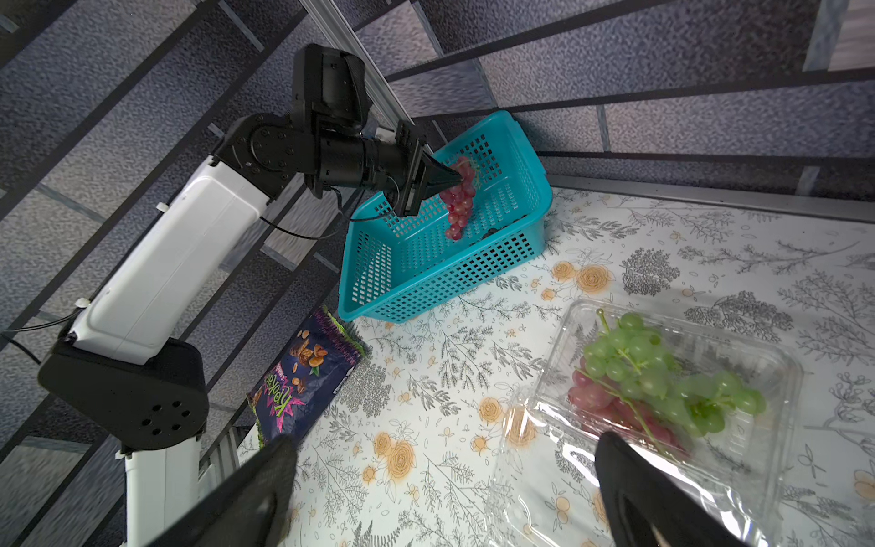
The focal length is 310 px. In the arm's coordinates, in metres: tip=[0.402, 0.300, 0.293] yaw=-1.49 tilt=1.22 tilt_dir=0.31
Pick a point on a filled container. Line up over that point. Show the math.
Filled container: at (776, 364)
Spot straight below the gripper: (600, 516)
Offset right in the image ≈ 0.174 m
Offset up in the image ≈ 0.096 m
Image right, in the arm's axes = (cos(yaw), sin(yaw)) = (cos(-1.49), sin(-1.49)) = (0.081, -0.997)
Image up, in the arm's axes = (-sin(yaw), cos(yaw)) = (0.997, 0.081)
Move = offset right × image right + offset up × image up = 0.174 × (0.081, -0.997) + 0.096 × (0.997, 0.081) = (0.110, -0.166) m
Goal = tip + move = (0.402, 0.300) + (0.110, -0.166) = (0.512, 0.134) m
Length of the move = √(0.110² + (-0.166)²) = 0.199 m
Lined up before moving (within 0.02 m)? 0.199 ≥ 0.02, so no
